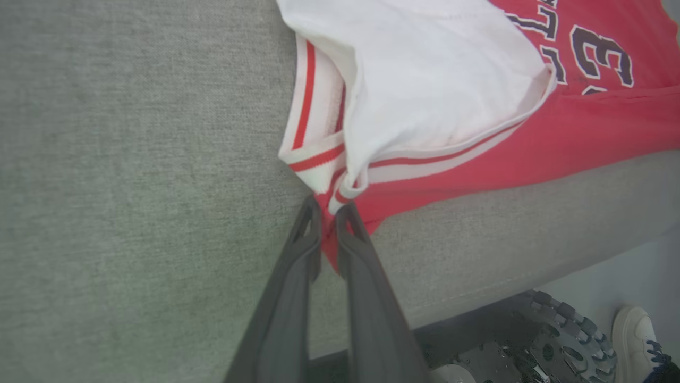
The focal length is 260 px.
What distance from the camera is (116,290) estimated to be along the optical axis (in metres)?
0.098

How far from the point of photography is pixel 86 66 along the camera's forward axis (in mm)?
101

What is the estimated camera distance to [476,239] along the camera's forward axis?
5.89 inches

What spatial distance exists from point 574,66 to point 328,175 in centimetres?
21.1

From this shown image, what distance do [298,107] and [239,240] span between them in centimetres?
6.5

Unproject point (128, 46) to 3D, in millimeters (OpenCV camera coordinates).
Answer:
(-89, -57, 106)

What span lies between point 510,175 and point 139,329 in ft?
0.643

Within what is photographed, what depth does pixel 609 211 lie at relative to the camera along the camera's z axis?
0.186m

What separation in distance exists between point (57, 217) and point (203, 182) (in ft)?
0.181

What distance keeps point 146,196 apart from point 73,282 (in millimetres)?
42

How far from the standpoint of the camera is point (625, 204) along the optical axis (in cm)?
19.1

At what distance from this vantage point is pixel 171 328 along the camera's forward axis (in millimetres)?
103

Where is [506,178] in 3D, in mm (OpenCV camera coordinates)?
(96, -2, 148)

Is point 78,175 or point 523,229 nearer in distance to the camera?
point 78,175

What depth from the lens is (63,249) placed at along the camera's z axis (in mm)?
95

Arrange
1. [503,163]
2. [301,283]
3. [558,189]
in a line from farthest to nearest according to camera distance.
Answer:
[558,189] → [503,163] → [301,283]

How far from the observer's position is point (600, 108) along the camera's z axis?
0.175 meters

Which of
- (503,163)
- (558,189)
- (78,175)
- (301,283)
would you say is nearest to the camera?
(301,283)

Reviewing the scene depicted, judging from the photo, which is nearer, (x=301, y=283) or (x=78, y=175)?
(x=301, y=283)

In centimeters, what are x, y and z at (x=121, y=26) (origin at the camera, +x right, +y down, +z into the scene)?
(-9.3, -6.6, 10.6)

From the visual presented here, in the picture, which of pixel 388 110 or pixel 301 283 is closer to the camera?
pixel 301 283

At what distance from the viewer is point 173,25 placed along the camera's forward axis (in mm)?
112
